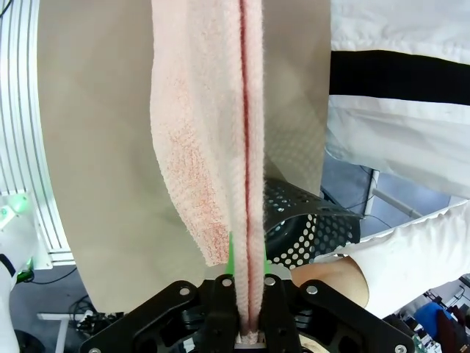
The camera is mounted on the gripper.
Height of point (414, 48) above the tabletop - 207 millimetres
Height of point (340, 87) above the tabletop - 31 millimetres
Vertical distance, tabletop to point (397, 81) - 179 millimetres
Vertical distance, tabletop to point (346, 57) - 45 millimetres
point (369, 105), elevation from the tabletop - 117 millimetres
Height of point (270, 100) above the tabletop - 0 millimetres
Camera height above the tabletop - 490 millimetres
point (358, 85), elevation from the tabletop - 85 millimetres
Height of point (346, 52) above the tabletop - 44 millimetres
